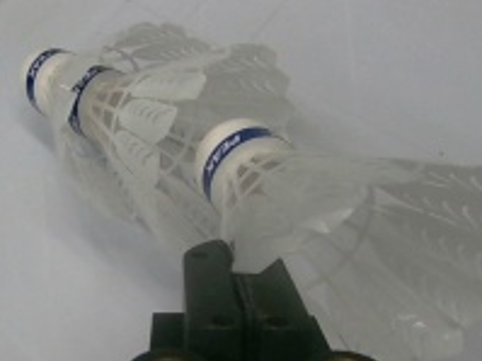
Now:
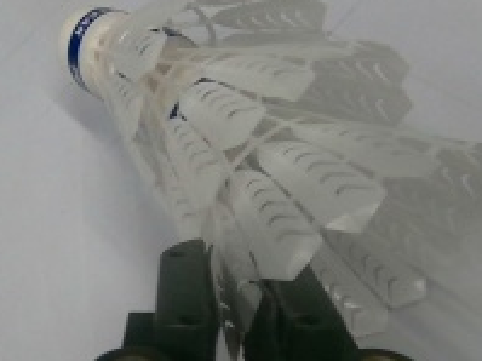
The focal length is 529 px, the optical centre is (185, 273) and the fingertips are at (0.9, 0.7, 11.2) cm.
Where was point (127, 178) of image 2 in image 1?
[76, 182]
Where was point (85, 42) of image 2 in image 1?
[40, 77]
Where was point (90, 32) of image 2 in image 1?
[42, 71]
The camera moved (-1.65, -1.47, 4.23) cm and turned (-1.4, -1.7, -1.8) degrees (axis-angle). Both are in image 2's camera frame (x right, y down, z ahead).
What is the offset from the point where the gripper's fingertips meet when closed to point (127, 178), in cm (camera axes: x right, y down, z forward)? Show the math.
Match in image 1: (76, 182)
Lens distortion: small
Without the rotation = (76, 182) rotated by (1.4, 1.7, 1.8) degrees = (95, 166)
Shift in x = 95 - 127 = -32 px
Pixels from centre = 95 - 185 = -90 px
Depth = (focal length × move right - pixels from centre × move ahead) / shift = (529 × (-1.65) - (-90) × 4.23) / (-32) = (-872.85 - (-380.7)) / (-32) = -492.15 / (-32) = 15.4 cm
Right of the camera = (x - centre x) × depth / focal length = (127 - 185) × 15.4 / 529 = -1.7 cm
Down from the camera = (y - centre y) × depth / focal length = (178 - 273) × 15.4 / 529 = -2.8 cm
Offset = (right, down, depth) - fingertips = (-1.7, -2.8, 15.4) - (0.9, 0.7, 11.2) = (-2.6, -3.5, 4.2) cm
Between the fingers? no
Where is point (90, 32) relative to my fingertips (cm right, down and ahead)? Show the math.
Match in image 1: (42, 71)
Lens distortion: small
Without the rotation = (42, 71) rotated by (1.4, 1.7, 1.8) degrees = (64, 53)
Shift in x = 64 - 90 = -26 px
Pixels from centre = 64 - 185 = -121 px
Depth = (focal length × move right - pixels from centre × move ahead) / shift = (529 × (-1.65) - (-121) × 4.23) / (-26) = (-872.85 - (-511.83)) / (-26) = -361.02 / (-26) = 13.9 cm
Right of the camera = (x - centre x) × depth / focal length = (90 - 185) × 13.9 / 529 = -2.5 cm
Down from the camera = (y - centre y) × depth / focal length = (32 - 273) × 13.9 / 529 = -6.3 cm
Offset = (right, down, depth) - fingertips = (-2.5, -6.3, 13.9) - (0.9, 0.7, 11.2) = (-3.4, -7.0, 2.7) cm
Between the fingers? no
